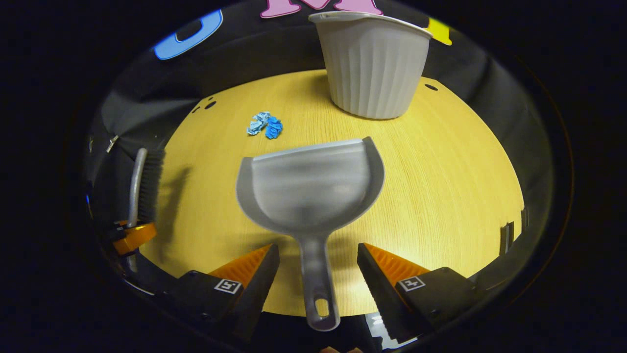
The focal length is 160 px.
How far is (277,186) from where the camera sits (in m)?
0.23

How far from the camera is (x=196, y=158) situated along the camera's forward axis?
29.1 centimetres

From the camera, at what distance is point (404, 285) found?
60 millimetres

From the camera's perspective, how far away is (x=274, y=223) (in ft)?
0.64

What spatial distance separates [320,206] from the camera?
206 mm

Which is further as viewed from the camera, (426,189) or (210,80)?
(210,80)

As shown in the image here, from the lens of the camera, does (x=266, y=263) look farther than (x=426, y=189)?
No

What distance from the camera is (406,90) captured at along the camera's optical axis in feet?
0.64

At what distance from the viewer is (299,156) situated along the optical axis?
243 millimetres

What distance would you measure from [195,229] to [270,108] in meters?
0.35

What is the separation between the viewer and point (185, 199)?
24.0cm

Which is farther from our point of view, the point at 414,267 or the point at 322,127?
the point at 322,127

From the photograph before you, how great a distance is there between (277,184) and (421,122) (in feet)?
1.08

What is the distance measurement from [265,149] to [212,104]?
40.7 cm

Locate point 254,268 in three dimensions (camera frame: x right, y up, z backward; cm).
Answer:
(-4.6, -7.6, -9.5)

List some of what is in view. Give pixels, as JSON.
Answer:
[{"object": "dustpan handle", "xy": [317, 279]}]

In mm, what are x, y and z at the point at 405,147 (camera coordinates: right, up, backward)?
(163, 66, -240)

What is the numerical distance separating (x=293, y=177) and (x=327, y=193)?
5.9 cm
